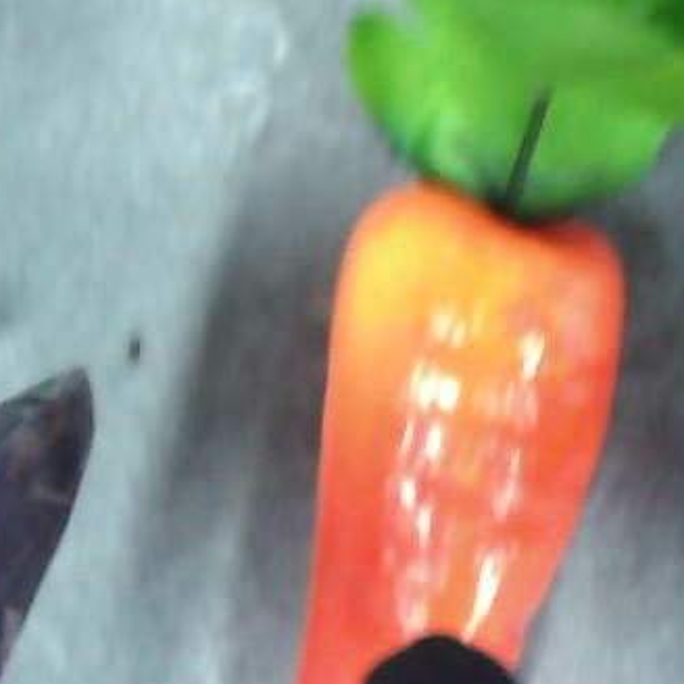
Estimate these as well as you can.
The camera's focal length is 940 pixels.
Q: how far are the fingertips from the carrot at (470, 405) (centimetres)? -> About 1.7 centimetres.
